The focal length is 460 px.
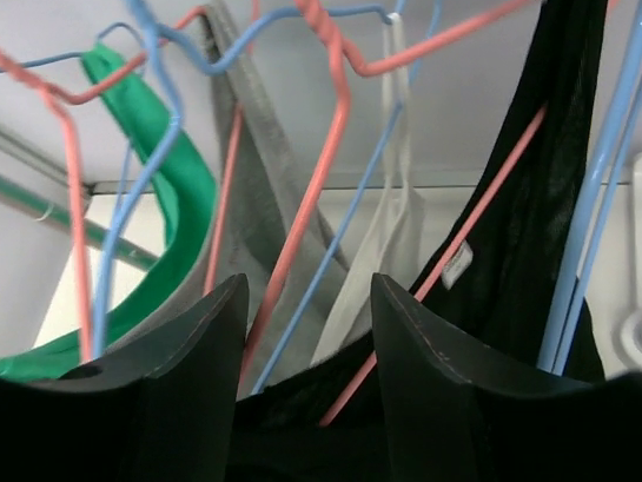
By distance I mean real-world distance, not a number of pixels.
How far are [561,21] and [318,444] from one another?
0.218m

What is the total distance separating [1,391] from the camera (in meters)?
0.039

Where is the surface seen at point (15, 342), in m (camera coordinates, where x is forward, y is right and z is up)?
(0.756, -0.512, -0.170)

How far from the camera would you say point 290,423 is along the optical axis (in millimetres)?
183

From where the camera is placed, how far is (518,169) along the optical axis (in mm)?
238

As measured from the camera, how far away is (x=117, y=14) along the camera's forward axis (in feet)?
1.400

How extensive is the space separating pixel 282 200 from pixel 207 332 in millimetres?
235

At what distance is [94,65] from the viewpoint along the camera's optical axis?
0.338 meters

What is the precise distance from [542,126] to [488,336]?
12.6 centimetres

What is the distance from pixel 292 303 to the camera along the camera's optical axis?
0.340 m

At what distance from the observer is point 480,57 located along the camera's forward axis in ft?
1.303

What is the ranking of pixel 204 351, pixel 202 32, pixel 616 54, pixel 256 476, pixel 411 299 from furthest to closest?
1. pixel 616 54
2. pixel 202 32
3. pixel 256 476
4. pixel 411 299
5. pixel 204 351

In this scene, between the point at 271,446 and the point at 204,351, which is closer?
the point at 204,351

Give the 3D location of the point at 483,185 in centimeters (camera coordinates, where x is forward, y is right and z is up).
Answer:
(23.1, 8.1, 2.8)

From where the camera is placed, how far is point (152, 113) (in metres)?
0.363

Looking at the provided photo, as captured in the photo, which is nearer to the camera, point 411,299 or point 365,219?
point 411,299

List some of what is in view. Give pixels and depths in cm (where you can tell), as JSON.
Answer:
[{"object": "black neckline", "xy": [322, 382], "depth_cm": 19.3}, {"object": "pink hanger wire", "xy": [339, 121]}]

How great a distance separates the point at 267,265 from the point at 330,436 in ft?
0.528
